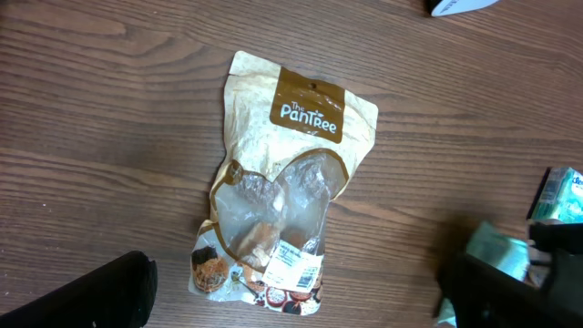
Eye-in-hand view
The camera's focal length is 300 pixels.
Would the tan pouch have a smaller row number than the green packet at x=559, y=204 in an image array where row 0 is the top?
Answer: Yes.
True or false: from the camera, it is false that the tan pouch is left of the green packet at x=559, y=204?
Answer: False.
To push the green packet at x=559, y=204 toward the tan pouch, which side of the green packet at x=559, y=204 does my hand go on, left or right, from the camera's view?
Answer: Right.
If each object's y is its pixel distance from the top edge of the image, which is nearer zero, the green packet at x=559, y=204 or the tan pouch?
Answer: The tan pouch.
